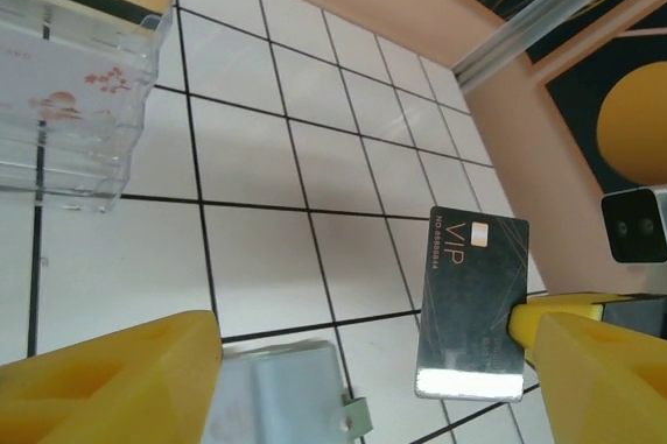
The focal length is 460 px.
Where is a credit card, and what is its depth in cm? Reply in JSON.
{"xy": [470, 359], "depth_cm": 20.9}
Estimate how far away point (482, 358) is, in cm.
21.1
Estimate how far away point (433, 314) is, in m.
0.210
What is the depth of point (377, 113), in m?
0.567
